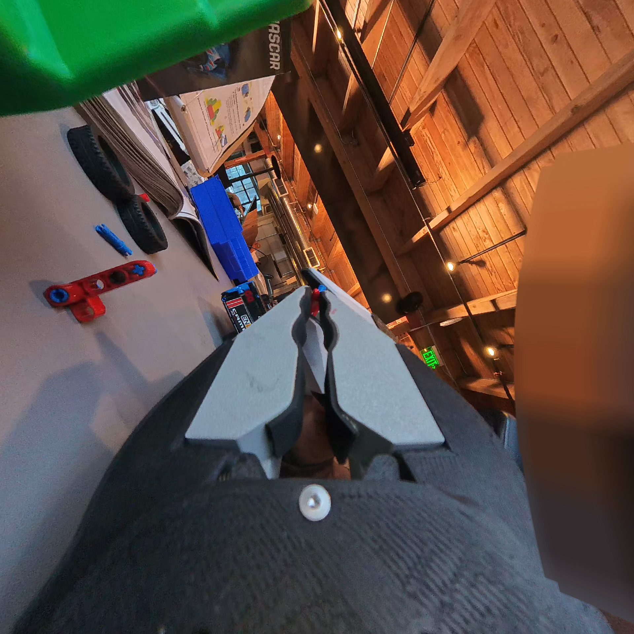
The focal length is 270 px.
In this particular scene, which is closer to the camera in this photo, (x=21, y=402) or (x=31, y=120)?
(x=21, y=402)

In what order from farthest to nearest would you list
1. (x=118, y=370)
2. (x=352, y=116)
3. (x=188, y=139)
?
1. (x=352, y=116)
2. (x=188, y=139)
3. (x=118, y=370)

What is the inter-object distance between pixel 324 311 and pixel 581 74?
3158 millimetres

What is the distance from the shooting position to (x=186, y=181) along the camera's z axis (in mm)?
829

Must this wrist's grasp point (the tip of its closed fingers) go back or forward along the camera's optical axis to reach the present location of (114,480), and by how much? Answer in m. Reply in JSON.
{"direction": "back", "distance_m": 0.096}

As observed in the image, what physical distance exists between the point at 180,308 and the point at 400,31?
4632 mm

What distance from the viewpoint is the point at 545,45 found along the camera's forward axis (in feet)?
6.668

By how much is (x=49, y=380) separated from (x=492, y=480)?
0.399 feet

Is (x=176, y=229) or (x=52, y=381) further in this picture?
(x=176, y=229)

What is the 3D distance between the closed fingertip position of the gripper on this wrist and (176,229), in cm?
31.6

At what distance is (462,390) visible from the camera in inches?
176.58

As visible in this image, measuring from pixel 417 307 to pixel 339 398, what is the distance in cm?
476.1

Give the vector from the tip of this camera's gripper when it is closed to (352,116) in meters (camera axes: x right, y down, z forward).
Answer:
(0.614, -3.484, 4.487)

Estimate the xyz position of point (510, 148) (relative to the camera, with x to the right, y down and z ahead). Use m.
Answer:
(1.874, -1.625, 2.569)

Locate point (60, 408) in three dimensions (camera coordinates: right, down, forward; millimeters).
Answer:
(-77, 27, 80)

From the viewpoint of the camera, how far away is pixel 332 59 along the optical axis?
4.642m

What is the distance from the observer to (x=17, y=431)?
66 mm

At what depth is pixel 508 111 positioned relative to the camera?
2.463 meters

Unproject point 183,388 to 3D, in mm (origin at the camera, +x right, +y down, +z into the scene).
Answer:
(-39, 21, 77)

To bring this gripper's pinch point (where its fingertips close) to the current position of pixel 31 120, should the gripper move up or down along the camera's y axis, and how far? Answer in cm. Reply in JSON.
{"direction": "up", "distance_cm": 8.1}

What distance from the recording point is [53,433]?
7.4cm

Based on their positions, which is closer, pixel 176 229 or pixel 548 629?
pixel 548 629

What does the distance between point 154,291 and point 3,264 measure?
113 millimetres

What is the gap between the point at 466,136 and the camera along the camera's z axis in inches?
116.13

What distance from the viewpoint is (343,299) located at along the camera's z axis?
0.512 feet

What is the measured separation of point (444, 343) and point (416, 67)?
12.640ft

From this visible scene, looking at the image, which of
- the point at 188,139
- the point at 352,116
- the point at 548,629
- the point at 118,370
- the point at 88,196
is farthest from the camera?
the point at 352,116
